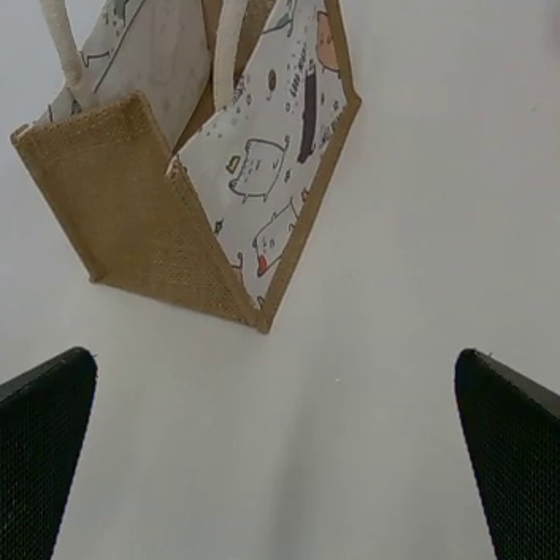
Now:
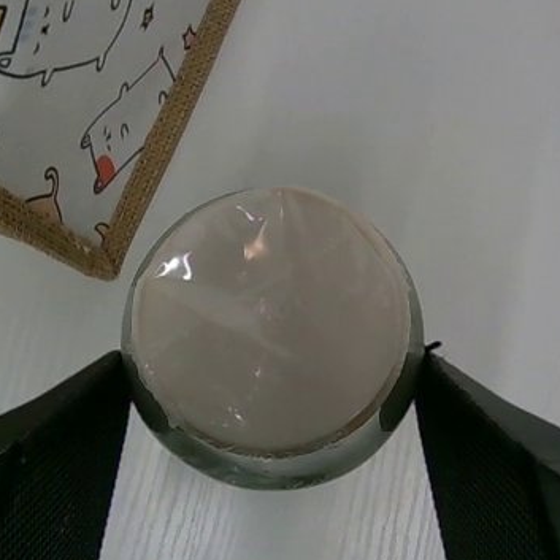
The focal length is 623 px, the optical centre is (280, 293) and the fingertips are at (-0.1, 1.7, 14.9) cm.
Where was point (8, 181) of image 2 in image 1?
[228, 249]
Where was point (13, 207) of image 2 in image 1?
[227, 266]
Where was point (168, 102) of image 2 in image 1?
[294, 230]
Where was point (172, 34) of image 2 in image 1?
[297, 190]
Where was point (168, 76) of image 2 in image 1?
[294, 215]
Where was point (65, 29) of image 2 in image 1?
[256, 173]
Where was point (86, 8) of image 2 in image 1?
[264, 165]
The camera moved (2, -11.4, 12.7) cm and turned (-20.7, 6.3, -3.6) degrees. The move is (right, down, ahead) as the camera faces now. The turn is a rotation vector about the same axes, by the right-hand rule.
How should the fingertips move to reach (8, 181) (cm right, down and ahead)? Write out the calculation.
In image 1: (228, 249)
Lens distortion: small
With the camera's turn undone = (228, 249) rotated by (20.7, -6.3, 3.6) degrees = (159, -3)
Shift in y = -3 - 181 = -184 px
Pixels from centre = -3 - 293 = -296 px
Depth = (focal length · move down - pixels from centre · move ahead) / shift = (623 · (-11.4) - (-296) · 12.7) / (-184) = (-7102.2 - (-3759.2)) / (-184) = -3343 / (-184) = 18.2 cm
Right of the camera = (x - centre x) · depth / focal length = (8 - 280) · 18.2 / 623 = -7.9 cm
Down from the camera = (y - centre y) · depth / focal length = (181 - 293) · 18.2 / 623 = -3.3 cm
From the fingertips = (right, down, depth) - fingertips = (-7.9, -3.3, 18.2) - (-0.1, 1.7, 14.9) = (-7.8, -5.0, 3.3) cm
If I closed now, would that point be between the fingertips? no
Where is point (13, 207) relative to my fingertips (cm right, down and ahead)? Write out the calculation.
In image 1: (227, 266)
Lens distortion: small
With the camera's turn undone = (227, 266) rotated by (20.7, -6.3, 3.6) degrees = (158, 17)
Shift in y = 17 - 207 = -190 px
Pixels from centre = 17 - 293 = -276 px
Depth = (focal length · move down - pixels from centre · move ahead) / shift = (623 · (-11.4) - (-276) · 12.7) / (-190) = (-7102.2 - (-3505.2)) / (-190) = -3597 / (-190) = 18.9 cm
Right of the camera = (x - centre x) · depth / focal length = (13 - 280) · 18.9 / 623 = -8.1 cm
Down from the camera = (y - centre y) · depth / focal length = (207 - 293) · 18.9 / 623 = -2.6 cm
From the fingertips = (right, down, depth) - fingertips = (-8.1, -2.6, 18.9) - (-0.1, 1.7, 14.9) = (-8.0, -4.3, 4.0) cm
If I closed now, would that point be between the fingertips? no
